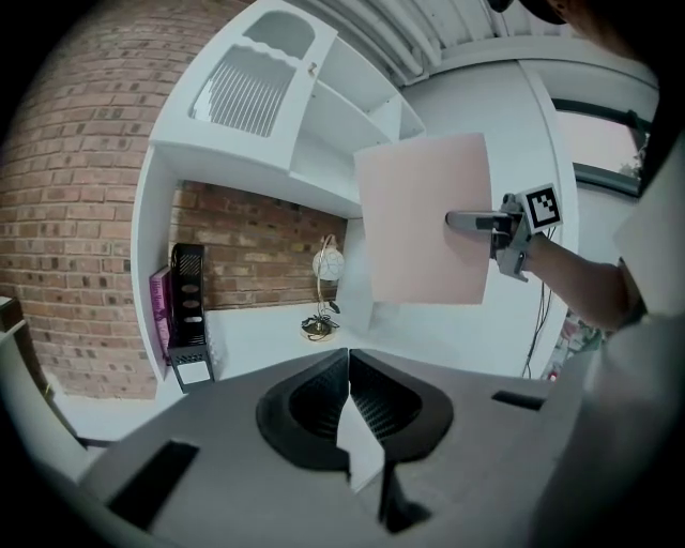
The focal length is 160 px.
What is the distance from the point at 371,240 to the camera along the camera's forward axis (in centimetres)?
31.4

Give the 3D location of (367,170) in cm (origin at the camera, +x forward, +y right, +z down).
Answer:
(26.3, 4.5, -18.3)

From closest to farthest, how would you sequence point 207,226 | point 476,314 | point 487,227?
point 487,227, point 207,226, point 476,314

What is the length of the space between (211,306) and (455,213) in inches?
30.83

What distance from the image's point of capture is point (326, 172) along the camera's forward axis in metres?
0.641

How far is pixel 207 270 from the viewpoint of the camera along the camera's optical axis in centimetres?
48.6

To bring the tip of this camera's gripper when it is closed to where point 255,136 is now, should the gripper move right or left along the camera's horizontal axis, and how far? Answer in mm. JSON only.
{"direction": "left", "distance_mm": 187}

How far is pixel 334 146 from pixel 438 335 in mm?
988

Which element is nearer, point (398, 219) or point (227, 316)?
point (398, 219)

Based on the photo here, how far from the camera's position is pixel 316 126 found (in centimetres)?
49.8

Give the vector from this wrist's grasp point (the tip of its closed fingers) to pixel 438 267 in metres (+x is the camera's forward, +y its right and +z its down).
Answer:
(0.165, 0.169, -0.062)

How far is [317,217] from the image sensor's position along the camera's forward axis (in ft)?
2.451

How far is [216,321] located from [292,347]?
289mm

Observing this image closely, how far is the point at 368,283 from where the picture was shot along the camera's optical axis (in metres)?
0.660

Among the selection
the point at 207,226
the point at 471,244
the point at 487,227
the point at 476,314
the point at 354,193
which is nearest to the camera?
the point at 487,227

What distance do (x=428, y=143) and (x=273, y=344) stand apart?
66.3 centimetres

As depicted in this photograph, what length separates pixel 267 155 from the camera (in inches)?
10.84

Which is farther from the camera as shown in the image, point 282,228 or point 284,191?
point 282,228

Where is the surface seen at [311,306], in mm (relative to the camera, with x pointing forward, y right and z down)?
(717, -141, 159)

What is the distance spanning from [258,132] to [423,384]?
446mm

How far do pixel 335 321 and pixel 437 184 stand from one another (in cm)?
65.3

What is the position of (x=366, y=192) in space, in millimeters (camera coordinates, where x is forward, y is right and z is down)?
(281, 44, -149)

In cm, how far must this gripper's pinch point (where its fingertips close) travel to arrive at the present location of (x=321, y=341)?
51.5

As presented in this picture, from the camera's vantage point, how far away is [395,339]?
665 millimetres

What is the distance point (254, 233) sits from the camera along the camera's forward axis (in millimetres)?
576

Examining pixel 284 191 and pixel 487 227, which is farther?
pixel 284 191

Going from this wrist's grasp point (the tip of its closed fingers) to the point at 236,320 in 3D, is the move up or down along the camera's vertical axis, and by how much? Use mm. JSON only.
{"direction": "down", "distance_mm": 127}
